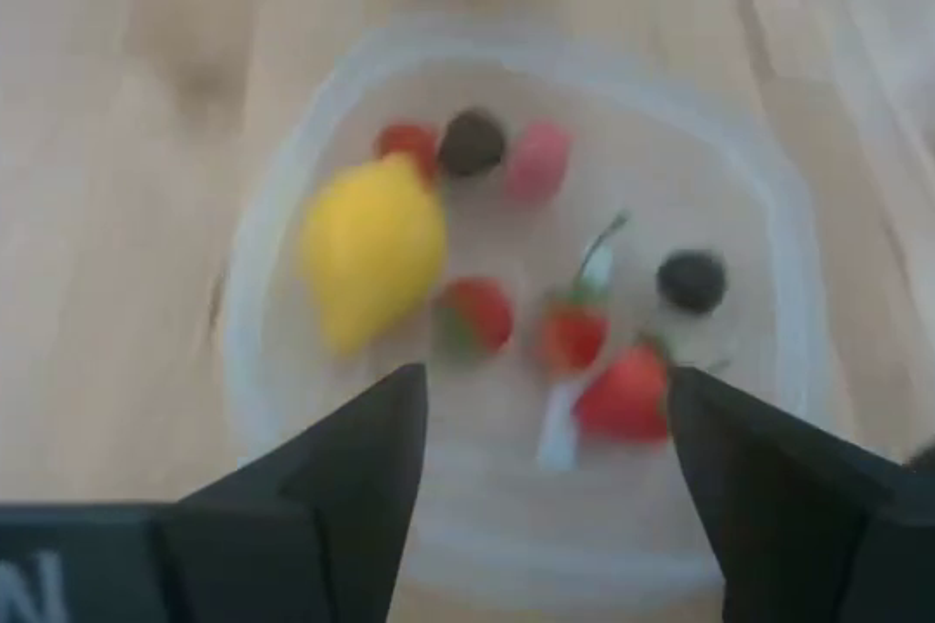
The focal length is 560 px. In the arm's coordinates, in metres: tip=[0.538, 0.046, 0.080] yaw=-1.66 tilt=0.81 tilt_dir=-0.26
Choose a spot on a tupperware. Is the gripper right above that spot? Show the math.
Tupperware: at (267, 260)
Spot straight below the gripper: (485, 478)
Error right in the image ≈ -0.081 m
Error up in the image ≈ 0.071 m
Image right, in the arm's axes = (cos(yaw), sin(yaw)) = (cos(-1.66), sin(-1.66)) = (-0.089, -0.996)
Image up, in the arm's axes = (-sin(yaw), cos(yaw)) = (0.996, -0.089)
Move = error right × image right + error up × image up = -0.081 × (-0.089, -0.996) + 0.071 × (0.996, -0.089) = (0.078, 0.074) m
New position = tip + move = (0.538, 0.046) + (0.078, 0.074) = (0.616, 0.120) m
Length of the move = √(0.078² + 0.074²) = 0.108 m
Lined up (within 0.02 m)? 0.108 ≥ 0.02, so no
